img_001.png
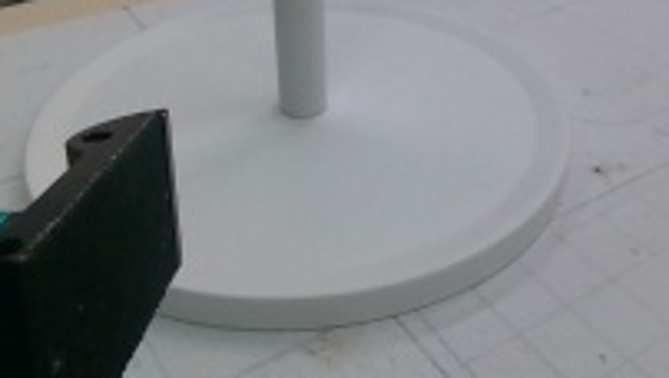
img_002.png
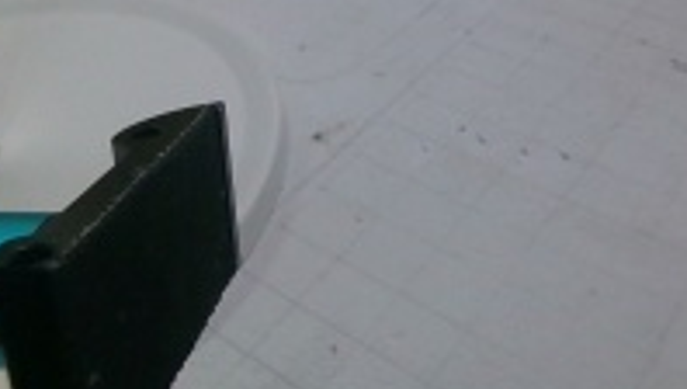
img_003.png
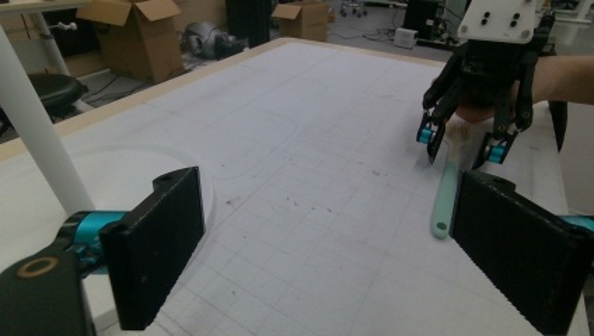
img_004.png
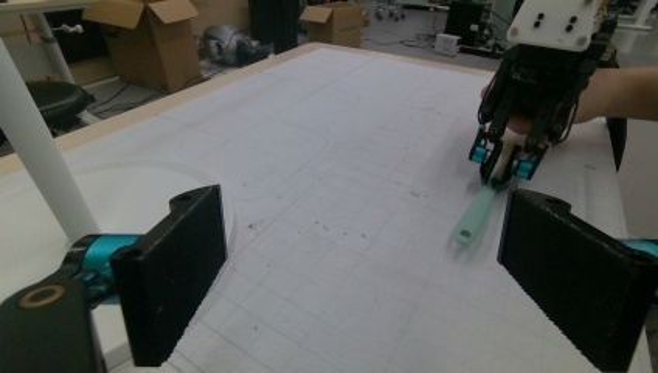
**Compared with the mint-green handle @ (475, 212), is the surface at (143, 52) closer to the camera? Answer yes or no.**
no

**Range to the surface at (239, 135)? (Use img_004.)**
38.9cm

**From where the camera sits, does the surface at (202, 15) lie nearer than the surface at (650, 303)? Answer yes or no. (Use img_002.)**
no

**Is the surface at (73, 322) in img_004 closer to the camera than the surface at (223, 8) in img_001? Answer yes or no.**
yes

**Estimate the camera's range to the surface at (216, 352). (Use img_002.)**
22.4cm

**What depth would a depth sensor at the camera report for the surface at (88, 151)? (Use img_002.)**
27.6cm

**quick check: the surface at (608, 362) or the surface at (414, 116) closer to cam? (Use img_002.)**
the surface at (608, 362)

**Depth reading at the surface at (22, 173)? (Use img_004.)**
32.6cm

